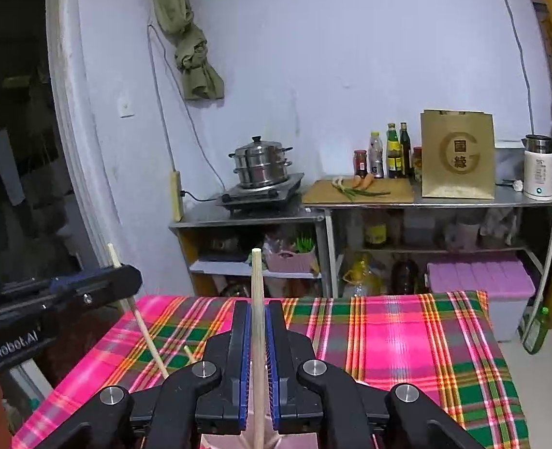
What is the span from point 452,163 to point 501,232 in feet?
1.925

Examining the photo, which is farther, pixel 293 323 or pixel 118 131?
pixel 118 131

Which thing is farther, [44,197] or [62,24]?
[44,197]

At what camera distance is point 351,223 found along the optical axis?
1.411 m

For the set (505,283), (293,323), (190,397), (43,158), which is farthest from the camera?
(43,158)

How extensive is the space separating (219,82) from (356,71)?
2.393 feet

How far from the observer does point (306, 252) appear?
1.211m

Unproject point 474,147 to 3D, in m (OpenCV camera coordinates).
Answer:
(0.687, -0.268, 0.832)

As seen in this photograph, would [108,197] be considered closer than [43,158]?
Yes

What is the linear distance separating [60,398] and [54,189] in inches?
112.59

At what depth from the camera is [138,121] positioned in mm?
1150

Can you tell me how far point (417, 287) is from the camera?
1397 mm

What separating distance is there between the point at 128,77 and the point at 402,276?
1628mm

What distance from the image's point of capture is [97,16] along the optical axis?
85.6cm

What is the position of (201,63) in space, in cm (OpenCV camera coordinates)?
(-38.6, -87.9, 140.9)

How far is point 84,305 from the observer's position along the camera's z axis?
0.395 ft

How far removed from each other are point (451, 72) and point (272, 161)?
3.257ft

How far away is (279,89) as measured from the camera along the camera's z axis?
142.8 centimetres

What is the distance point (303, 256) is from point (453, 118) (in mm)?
795

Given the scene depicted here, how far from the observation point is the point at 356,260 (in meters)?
1.465

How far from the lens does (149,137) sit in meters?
1.210

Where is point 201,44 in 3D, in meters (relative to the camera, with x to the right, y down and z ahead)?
(-0.380, -0.971, 1.355)

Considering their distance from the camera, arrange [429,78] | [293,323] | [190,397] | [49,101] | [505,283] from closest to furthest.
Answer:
[190,397]
[293,323]
[505,283]
[429,78]
[49,101]
